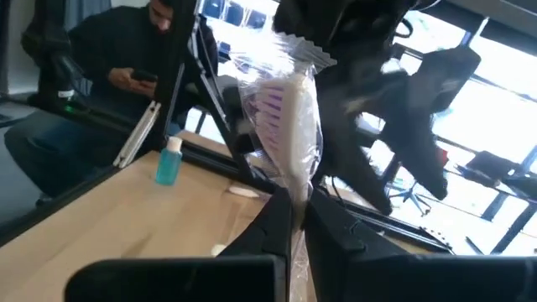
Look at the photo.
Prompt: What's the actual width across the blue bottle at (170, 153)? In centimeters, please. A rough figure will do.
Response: 4 centimeters

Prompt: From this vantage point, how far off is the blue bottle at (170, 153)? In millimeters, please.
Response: 472 millimeters

